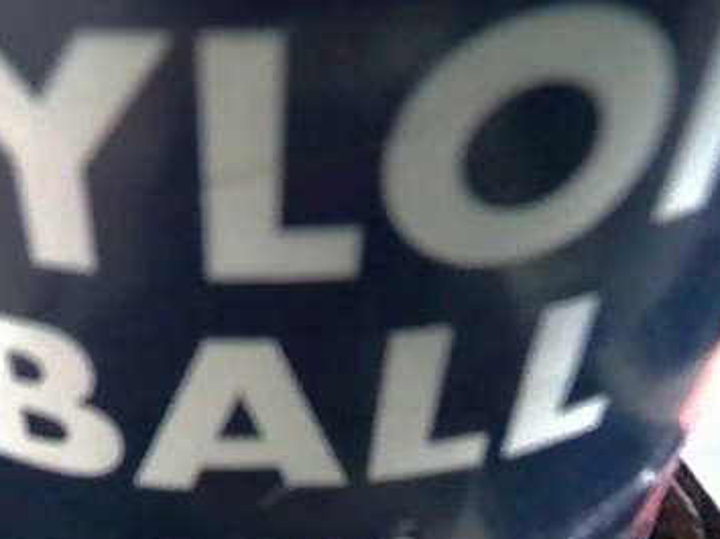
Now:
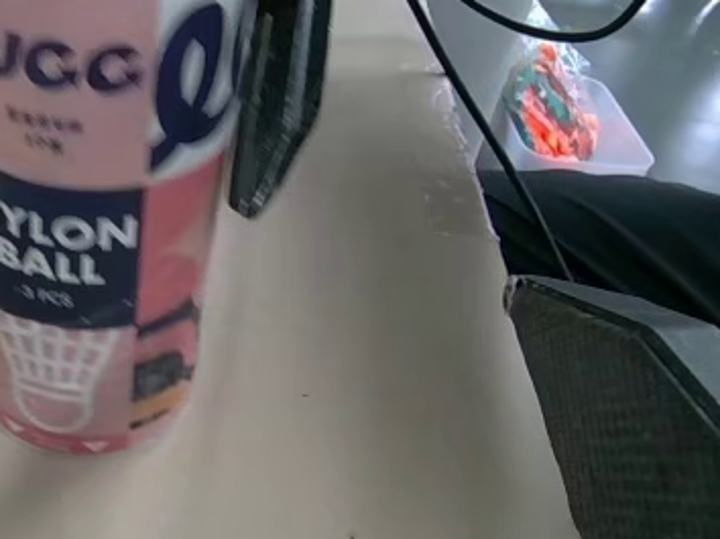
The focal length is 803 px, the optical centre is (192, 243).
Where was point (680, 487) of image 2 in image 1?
on the gripper
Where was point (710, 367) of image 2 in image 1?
on the gripper
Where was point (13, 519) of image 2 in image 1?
out of view
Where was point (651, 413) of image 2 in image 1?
on the gripper
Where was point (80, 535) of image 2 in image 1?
out of view
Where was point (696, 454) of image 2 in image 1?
on the gripper
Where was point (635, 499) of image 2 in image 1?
on the gripper
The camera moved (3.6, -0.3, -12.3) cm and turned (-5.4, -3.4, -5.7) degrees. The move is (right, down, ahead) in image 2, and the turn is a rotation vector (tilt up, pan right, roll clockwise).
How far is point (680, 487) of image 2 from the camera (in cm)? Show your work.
Same point in image 1: it moves with the camera, so can't triangulate
Depth ≈ 6.8 cm
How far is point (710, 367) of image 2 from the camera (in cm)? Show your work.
Same point in image 1: it moves with the camera, so can't triangulate
Depth ≈ 6.9 cm
